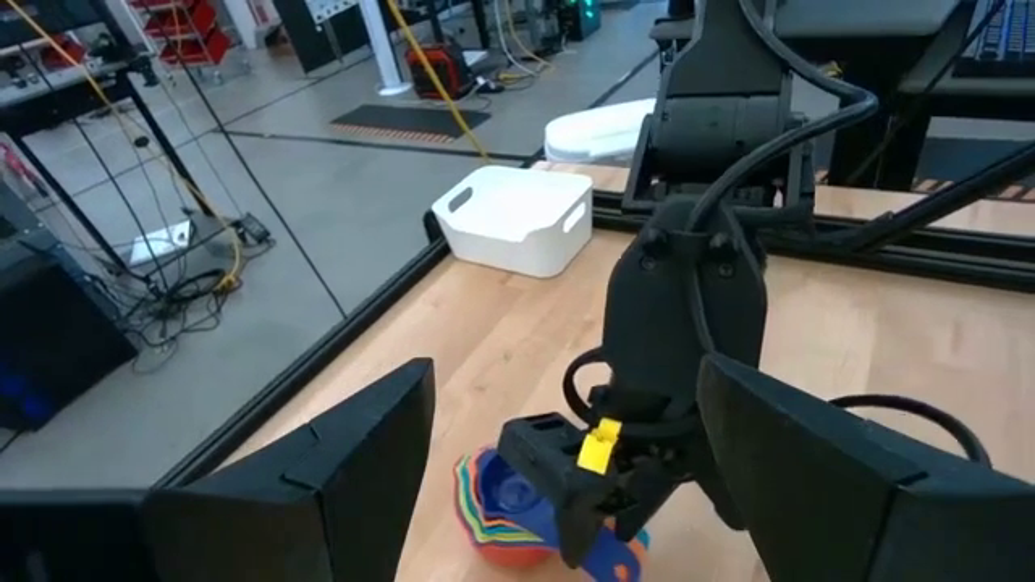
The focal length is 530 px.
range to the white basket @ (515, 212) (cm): 77.4
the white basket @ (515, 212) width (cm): 21.5
